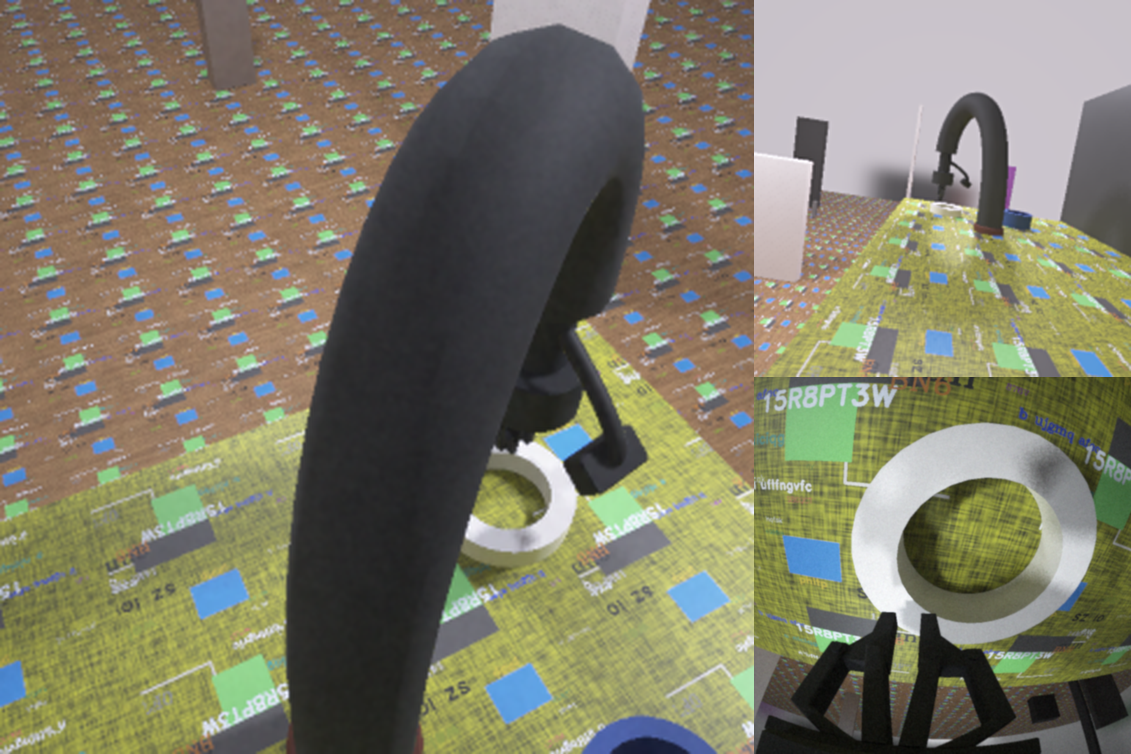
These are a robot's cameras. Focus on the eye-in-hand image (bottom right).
Calculate the distance from the point at (1035, 711) to the point at (1125, 566). (in inches) Answer in JSON. Answer: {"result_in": 104}
Less than 8 inches from the camera: is that where the point at (1125, 566) is? Answer in JSON. Answer: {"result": true}
Tell me the distance between the point at (1019, 623) and the point at (956, 691). (in inches) Answer in JSON. Answer: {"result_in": 84}
The point at (1035, 711) is how far from the camera, in inches? Answer in JSON. Answer: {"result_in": 78}
Compare the depth of the point at (956, 691) and the point at (872, 609). Which is farther? Answer in JSON. Answer: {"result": "point at (956, 691)"}
Depth of the point at (1115, 509) from the viewer, in inches? Answer in JSON. Answer: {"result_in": 4}
does the point at (1065, 564) sit further than 4.9 inches away from the lens
Answer in JSON. Answer: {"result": false}
Estimate the distance from the camera to the point at (1019, 623). (in inches) Answer in JSON. Answer: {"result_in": 5}
